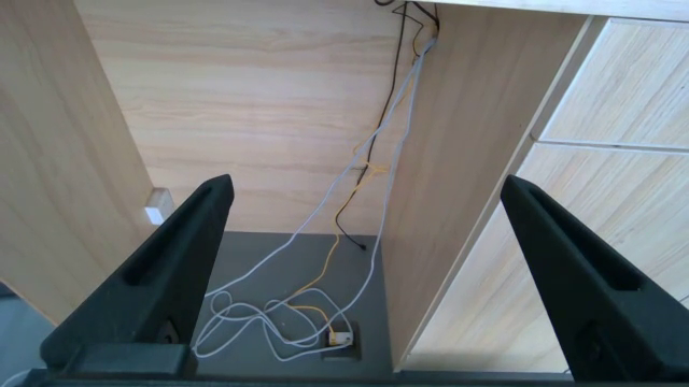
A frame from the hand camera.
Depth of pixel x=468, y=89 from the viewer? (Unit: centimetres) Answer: 56.4
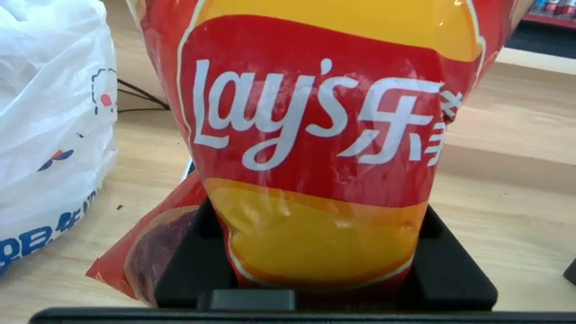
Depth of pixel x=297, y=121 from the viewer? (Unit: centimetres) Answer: 6.0
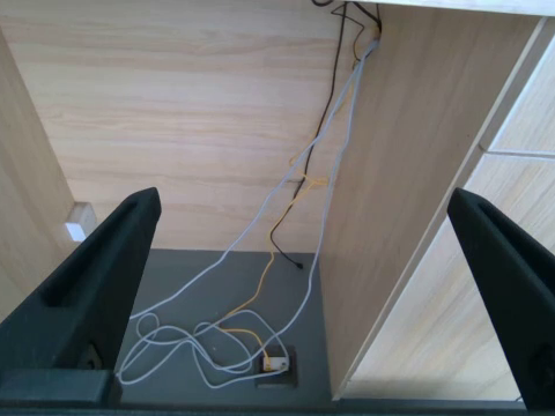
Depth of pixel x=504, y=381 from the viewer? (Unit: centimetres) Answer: 83.5
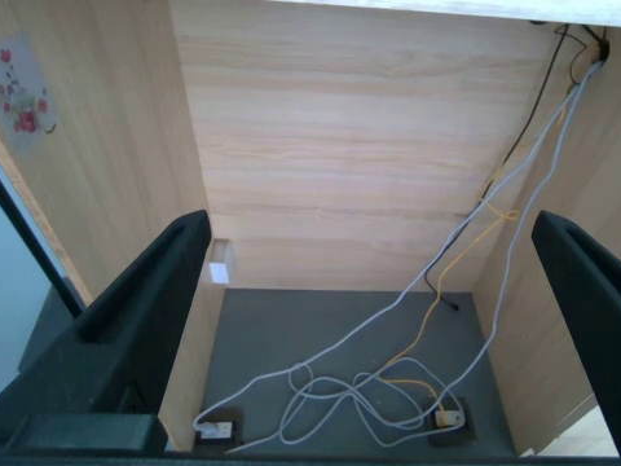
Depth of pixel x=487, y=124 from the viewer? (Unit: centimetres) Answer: 85.9
